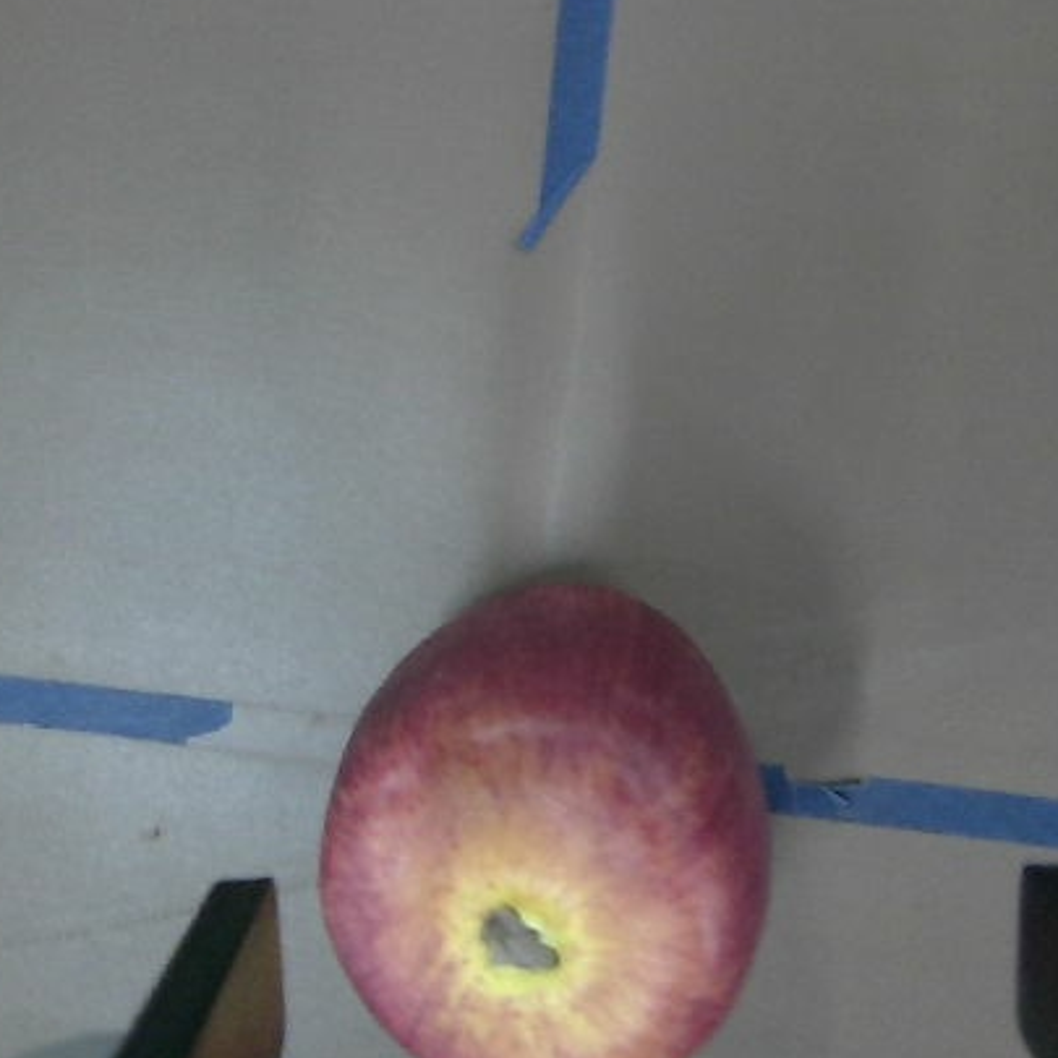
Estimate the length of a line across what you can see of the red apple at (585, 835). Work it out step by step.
True size: about 6.9 cm
Opposite edges: (325, 835), (766, 835)
Size in the image = 766 - 325 = 441 px
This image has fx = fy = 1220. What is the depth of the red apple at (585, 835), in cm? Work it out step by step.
Distance = focal length * true size / size in the image = 1220 * 6.9 / 441 = 19.1 cm
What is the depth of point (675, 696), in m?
0.191
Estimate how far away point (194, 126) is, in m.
0.229
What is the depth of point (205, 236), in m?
0.231
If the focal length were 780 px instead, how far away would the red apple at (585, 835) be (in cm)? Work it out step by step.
Distance = focal length * true size / size in the image = 780 * 6.9 / 441 = 12.2 cm
